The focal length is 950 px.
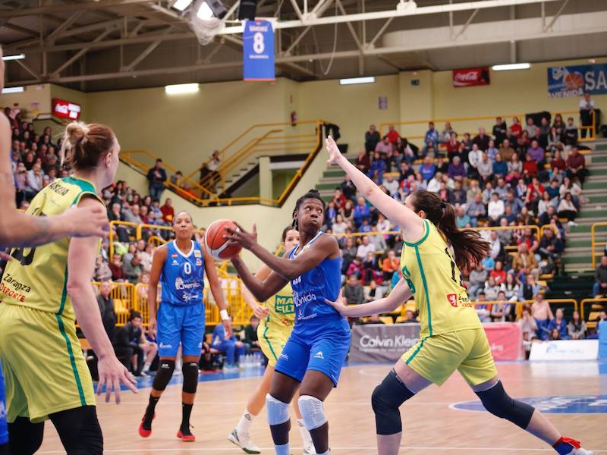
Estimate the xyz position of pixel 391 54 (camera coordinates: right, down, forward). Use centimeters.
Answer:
(276, -544, 3011)

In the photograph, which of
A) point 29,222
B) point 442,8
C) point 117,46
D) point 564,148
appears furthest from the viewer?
point 117,46

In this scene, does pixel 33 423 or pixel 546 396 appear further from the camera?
pixel 546 396

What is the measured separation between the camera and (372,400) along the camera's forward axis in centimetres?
559

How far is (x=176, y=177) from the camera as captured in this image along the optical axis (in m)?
32.1

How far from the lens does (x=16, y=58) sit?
26.9 meters

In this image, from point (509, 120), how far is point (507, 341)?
1262cm

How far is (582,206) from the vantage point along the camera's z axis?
88.0 feet

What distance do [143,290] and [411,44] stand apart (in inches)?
484

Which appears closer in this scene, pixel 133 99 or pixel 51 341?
pixel 51 341

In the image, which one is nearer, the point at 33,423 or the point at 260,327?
the point at 33,423

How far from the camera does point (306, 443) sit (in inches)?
291

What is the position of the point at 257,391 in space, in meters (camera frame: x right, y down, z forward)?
(-0.38, 1.36, 7.89)

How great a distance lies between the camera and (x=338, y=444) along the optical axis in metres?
8.11

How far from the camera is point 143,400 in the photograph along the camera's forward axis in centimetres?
1290

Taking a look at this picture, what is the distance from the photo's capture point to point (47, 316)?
13.3ft

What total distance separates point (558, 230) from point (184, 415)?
1807 cm

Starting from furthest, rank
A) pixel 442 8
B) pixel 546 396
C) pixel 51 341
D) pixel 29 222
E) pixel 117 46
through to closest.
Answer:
pixel 117 46, pixel 442 8, pixel 546 396, pixel 51 341, pixel 29 222

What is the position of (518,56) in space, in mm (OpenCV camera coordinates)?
(7017, -5582, 31184)

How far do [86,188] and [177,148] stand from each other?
99.8 ft

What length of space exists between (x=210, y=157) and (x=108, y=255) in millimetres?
14390

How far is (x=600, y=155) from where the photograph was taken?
1126 inches

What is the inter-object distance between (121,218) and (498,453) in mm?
17417
